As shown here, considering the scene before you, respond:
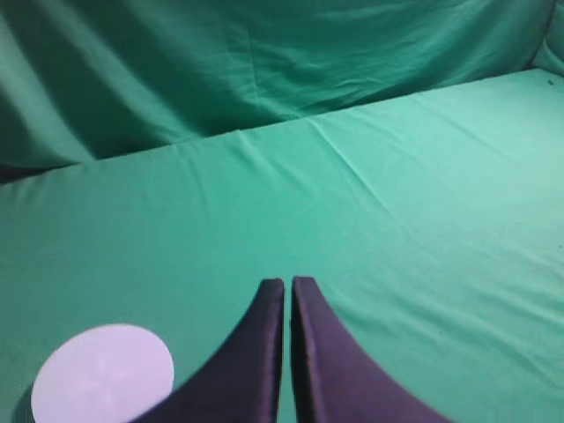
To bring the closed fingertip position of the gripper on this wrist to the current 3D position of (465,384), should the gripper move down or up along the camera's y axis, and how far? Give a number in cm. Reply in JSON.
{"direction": "down", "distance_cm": 13.4}

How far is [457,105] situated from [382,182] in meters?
0.293

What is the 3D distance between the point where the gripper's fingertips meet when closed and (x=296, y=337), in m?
0.024

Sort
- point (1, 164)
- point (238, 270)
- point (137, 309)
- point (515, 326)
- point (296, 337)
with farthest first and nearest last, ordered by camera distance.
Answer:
point (1, 164) → point (238, 270) → point (137, 309) → point (515, 326) → point (296, 337)

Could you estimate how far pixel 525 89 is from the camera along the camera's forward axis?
848 mm

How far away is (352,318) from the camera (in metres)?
0.446

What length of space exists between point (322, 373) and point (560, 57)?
3.340 ft

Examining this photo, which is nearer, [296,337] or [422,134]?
[296,337]

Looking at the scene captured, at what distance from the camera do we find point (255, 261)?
517 millimetres

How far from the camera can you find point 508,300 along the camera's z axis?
0.455 metres

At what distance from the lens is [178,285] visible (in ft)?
1.615

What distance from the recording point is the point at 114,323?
0.456 metres

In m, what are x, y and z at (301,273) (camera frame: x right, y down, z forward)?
(0.023, 0.089, 0.498)

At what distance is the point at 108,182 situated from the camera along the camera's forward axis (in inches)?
25.99

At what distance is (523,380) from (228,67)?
0.595m

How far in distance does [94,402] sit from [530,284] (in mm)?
447

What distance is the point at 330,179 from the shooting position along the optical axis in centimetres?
64.3

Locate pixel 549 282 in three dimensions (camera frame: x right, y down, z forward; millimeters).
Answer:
(288, 92, 471)

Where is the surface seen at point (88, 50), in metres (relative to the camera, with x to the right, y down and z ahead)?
(-0.280, -0.211, 0.634)

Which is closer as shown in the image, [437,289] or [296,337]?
[296,337]

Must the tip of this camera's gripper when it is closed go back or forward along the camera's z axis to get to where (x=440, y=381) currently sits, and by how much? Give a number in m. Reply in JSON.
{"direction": "forward", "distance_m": 0.269}

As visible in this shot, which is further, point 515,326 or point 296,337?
point 515,326

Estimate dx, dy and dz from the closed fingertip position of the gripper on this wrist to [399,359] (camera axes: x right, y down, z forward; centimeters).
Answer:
(10.7, 12.1, 28.7)

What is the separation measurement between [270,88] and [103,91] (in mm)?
279

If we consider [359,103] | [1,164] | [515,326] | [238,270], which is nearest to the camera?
[515,326]

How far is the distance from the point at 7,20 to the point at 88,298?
0.388 metres

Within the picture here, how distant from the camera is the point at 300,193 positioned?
2.033 ft
